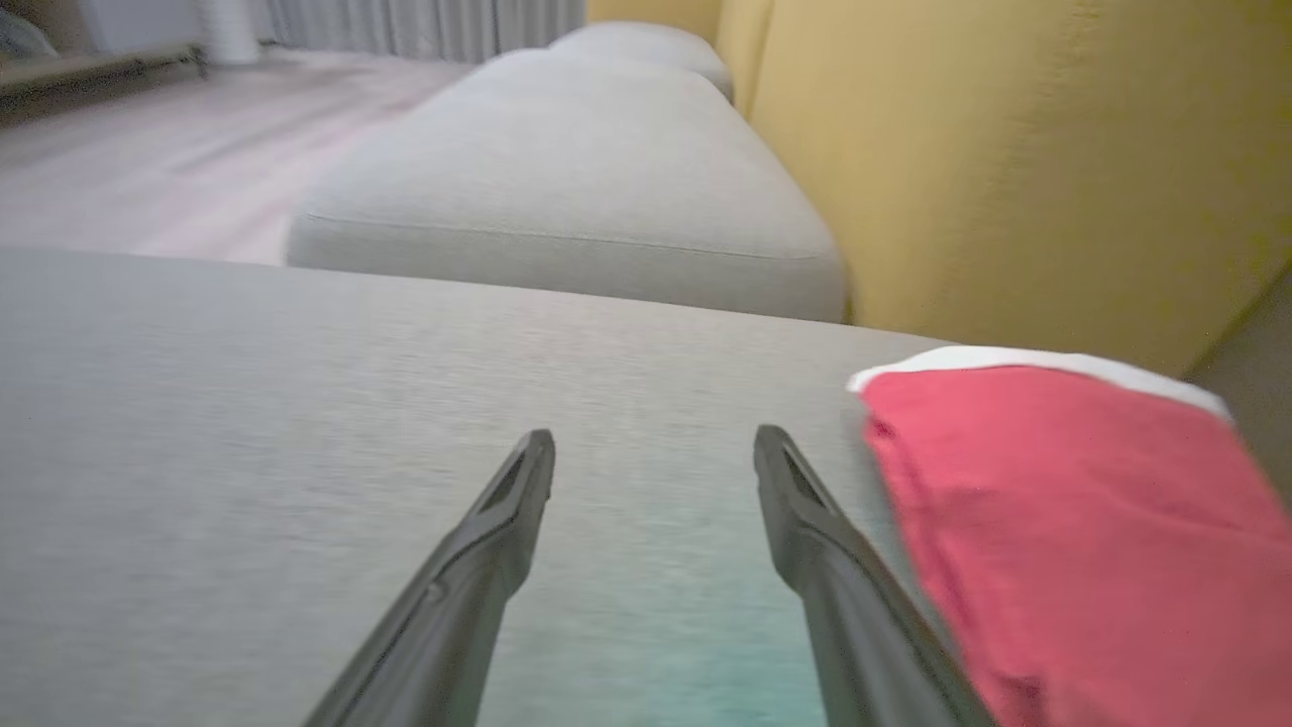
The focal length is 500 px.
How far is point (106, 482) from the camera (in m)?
0.150
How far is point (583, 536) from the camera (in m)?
0.161
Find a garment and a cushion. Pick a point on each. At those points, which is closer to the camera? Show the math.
Garment: pixel (1096, 528), depth ~ 14.0 cm
Cushion: pixel (576, 178), depth ~ 49.7 cm
Depths: 14.0 < 49.7
Closer: garment
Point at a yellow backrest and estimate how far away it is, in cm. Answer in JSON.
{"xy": [1034, 147], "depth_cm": 34.6}
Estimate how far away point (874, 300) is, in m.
0.498
